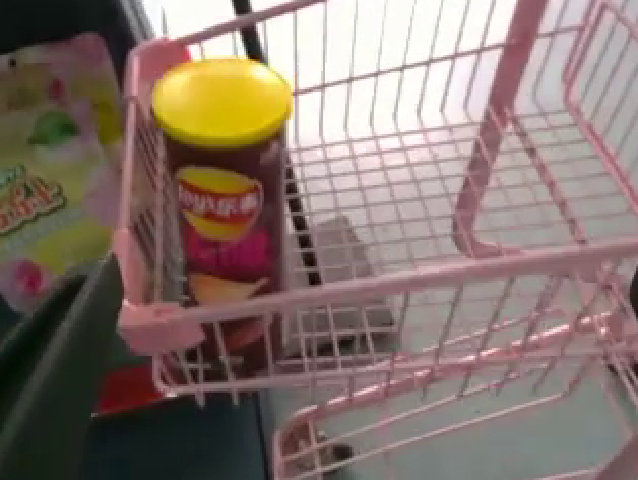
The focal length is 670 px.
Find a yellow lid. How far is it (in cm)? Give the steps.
Position in the image: (224, 98)
Edge pixels: (153, 103), (291, 103)
Apparent size = 291 − 153 = 138 px
Real size ≈ 6.6 cm
Distance = focal length × real size / apparent size = 670 × 6.6 / 138 = 32.0 cm
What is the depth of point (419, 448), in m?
1.07
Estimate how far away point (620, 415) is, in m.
1.05
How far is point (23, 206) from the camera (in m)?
0.57
